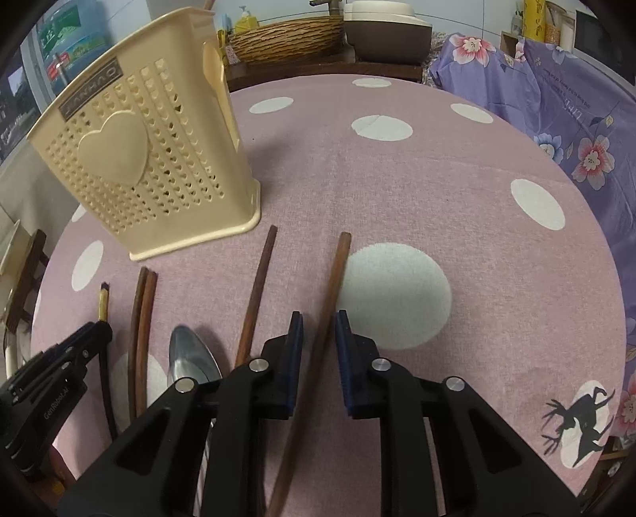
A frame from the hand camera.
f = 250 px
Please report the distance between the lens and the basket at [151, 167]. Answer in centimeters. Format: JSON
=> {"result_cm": 11.7}
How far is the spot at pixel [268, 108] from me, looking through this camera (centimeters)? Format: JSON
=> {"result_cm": 32.5}
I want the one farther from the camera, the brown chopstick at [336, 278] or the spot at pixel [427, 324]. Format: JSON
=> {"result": "brown chopstick at [336, 278]"}
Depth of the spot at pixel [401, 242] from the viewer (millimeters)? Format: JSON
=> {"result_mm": 157}
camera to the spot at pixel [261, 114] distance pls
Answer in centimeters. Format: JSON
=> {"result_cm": 31.1}
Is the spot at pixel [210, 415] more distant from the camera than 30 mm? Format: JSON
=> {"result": true}
